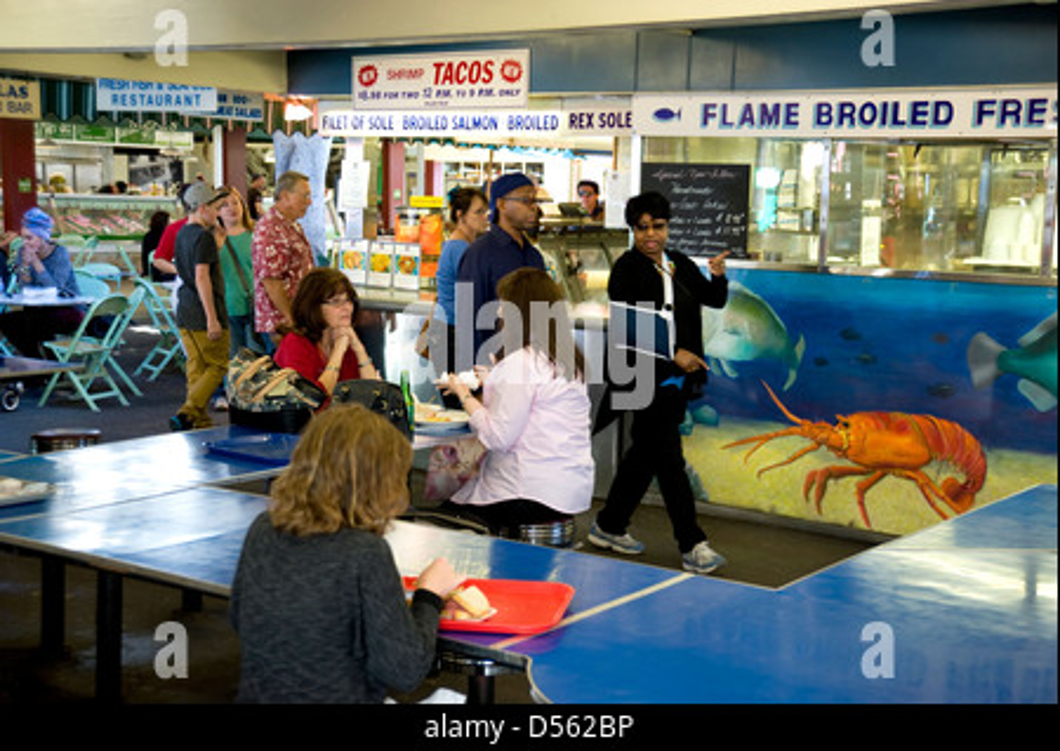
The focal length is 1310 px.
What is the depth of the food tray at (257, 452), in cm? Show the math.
Edges: (206, 449), (294, 449)
True size ≈ 32.2 cm
Size in pixels = 294 - 206 = 88 px
Distance from the camera = focal length * true size / size in pixels = 1310 * 32.2 / 88 = 479.3 cm
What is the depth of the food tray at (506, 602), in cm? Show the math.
Edges: (448, 606), (567, 612)
True size ≈ 27.5 cm
Size in pixels = sqrt((567 - 448)^2 + (612 - 606)^2) = 119 px
Distance from the camera = focal length * true size / size in pixels = 1310 * 27.5 / 119 = 302.7 cm
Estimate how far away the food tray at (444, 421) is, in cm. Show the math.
Edges: (414, 422), (468, 422)
True size ≈ 22.3 cm
Size in pixels = 468 - 414 = 54 px
Distance from the camera = focal length * true size / size in pixels = 1310 * 22.3 / 54 = 541.0 cm
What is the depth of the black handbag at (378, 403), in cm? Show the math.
Edges: (333, 393), (413, 430)
True size ≈ 32.2 cm
Size in pixels = sqrt((413 - 333)^2 + (430 - 393)^2) = 88 px
Distance from the camera = focal length * true size / size in pixels = 1310 * 32.2 / 88 = 479.3 cm
